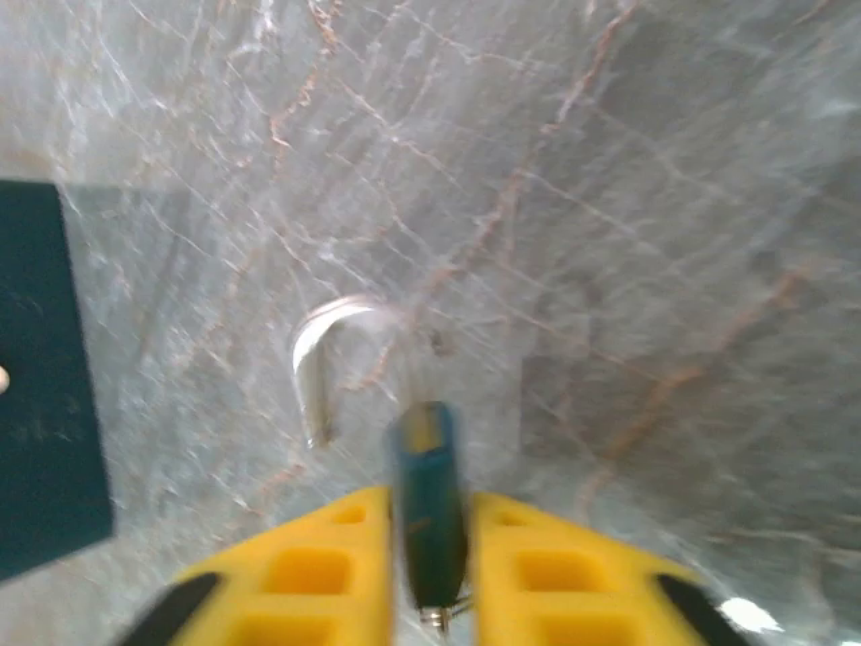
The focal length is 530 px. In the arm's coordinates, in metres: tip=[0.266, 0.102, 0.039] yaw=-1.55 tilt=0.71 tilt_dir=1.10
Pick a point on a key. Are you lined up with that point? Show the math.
Key: pixel (428, 471)
Where the gripper would land if lowered straight down: (438, 516)
Error right in the picture: about 0.002 m
Error up in the picture: about 0.011 m
Picture right, in the arm's axes = (cos(yaw), sin(yaw)) = (cos(-1.55), sin(-1.55)) = (0.021, -1.000)
Picture up, in the arm's axes = (-sin(yaw), cos(yaw)) = (1.000, 0.021)
Move = error right * picture right + error up * picture up = 0.002 * (0.021, -1.000) + 0.011 * (1.000, 0.021) = (0.011, -0.002) m
Goal = tip + move = (0.266, 0.102) + (0.011, -0.002) = (0.277, 0.100) m
Length of the move = sqrt(0.011^2 + (-0.002)^2) = 0.011 m
Lined up (within 0.02 m)? 0.011 < 0.02, so yes
